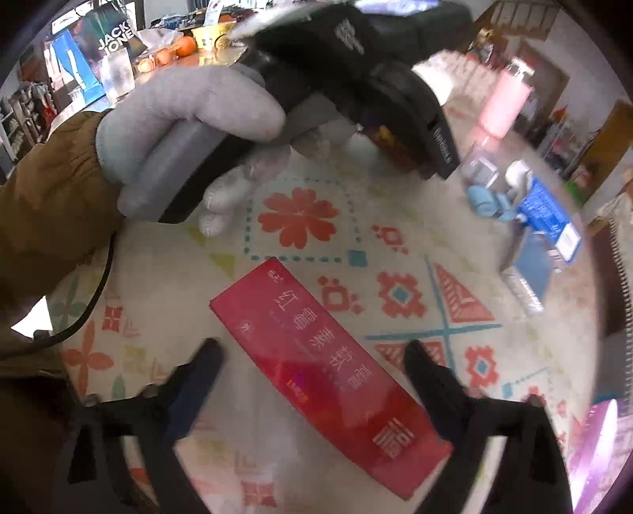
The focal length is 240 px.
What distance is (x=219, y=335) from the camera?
0.118 meters

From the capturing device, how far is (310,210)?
16.2cm

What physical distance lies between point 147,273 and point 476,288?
0.740 feet

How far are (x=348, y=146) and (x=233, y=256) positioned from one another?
152 millimetres

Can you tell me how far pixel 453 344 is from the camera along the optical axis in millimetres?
128

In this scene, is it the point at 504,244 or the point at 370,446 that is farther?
the point at 504,244

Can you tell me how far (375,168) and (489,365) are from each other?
181mm

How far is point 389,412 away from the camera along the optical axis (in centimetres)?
9.7

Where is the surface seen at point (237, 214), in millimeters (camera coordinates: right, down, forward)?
(-50, -39, 155)

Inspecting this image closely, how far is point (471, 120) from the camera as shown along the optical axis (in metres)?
0.329

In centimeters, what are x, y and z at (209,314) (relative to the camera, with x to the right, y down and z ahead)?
(-5.6, 2.3, 12.2)

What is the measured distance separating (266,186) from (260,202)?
0.018 m

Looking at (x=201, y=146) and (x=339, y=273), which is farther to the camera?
(x=339, y=273)

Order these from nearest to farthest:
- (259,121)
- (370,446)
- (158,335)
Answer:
(259,121) → (370,446) → (158,335)

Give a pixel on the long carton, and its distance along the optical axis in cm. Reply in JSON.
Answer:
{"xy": [328, 380], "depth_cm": 10.4}

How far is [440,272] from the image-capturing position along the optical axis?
0.495 feet

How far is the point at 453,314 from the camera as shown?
5.40 inches

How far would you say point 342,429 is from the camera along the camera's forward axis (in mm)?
93
